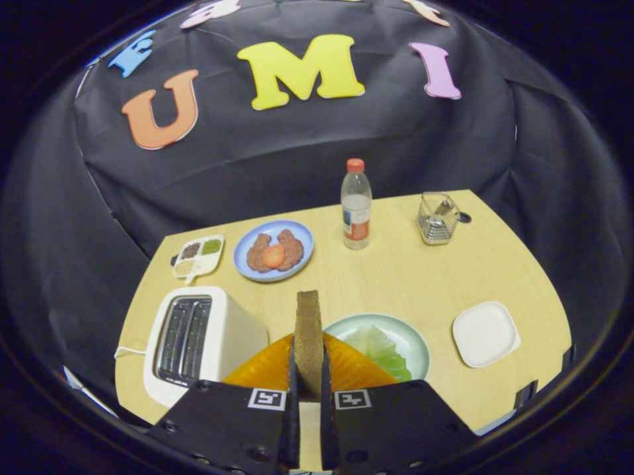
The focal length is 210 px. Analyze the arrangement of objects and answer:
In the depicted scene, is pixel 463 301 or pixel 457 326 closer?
pixel 457 326

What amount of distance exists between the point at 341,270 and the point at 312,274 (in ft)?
0.214

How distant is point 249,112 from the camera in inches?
21.05

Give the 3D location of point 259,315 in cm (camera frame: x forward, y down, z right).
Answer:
(39.0, 18.0, -11.4)

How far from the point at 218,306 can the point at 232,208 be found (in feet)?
1.961

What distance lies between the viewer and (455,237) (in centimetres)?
48.9

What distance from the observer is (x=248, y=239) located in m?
0.569

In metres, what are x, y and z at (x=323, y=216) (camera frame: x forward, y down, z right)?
(0.643, -0.072, 0.021)

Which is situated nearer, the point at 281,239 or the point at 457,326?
the point at 457,326

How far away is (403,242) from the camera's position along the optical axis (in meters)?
0.509

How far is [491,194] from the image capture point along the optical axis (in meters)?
0.793

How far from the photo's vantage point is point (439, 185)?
786 millimetres

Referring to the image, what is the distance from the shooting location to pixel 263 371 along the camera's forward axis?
3.24 inches

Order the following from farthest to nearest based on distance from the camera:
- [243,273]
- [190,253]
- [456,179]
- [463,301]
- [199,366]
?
[456,179] → [190,253] → [243,273] → [463,301] → [199,366]

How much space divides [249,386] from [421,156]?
0.874 meters

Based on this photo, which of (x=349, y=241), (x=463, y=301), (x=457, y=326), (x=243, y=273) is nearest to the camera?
(x=457, y=326)

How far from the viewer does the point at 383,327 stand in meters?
0.324

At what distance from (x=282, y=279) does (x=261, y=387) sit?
0.404 m

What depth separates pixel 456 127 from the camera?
586 mm

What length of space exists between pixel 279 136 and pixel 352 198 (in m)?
0.394

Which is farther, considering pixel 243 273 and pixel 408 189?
pixel 408 189

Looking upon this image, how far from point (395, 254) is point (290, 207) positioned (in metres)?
0.453

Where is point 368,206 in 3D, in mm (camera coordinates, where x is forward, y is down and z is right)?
(425, -74, 105)
